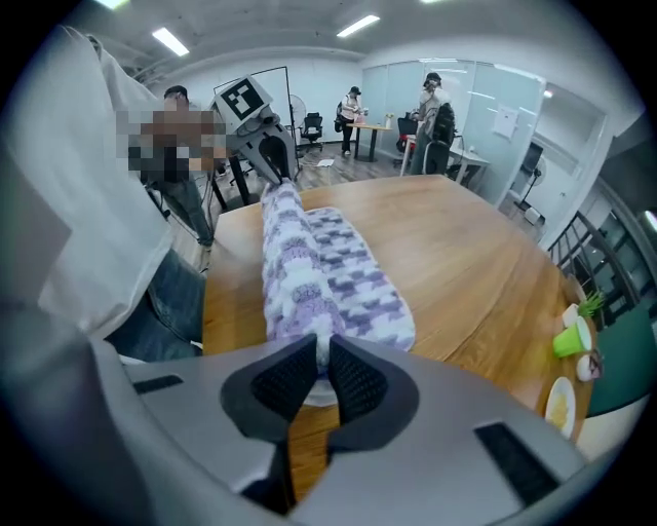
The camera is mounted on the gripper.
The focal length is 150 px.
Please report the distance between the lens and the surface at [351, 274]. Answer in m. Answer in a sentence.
It's 0.237 metres away.
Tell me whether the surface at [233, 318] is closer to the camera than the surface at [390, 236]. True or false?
True.
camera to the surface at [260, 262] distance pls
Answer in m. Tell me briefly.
Approximately 0.262 metres.
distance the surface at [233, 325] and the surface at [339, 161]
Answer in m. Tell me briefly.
Straight line: 3.740 metres.
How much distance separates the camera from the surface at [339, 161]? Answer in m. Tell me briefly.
Looks like 3.123 metres.
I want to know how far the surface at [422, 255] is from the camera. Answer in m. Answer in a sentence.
I'd estimate 0.281 metres.
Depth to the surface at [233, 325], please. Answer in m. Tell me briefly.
About 0.188 metres.
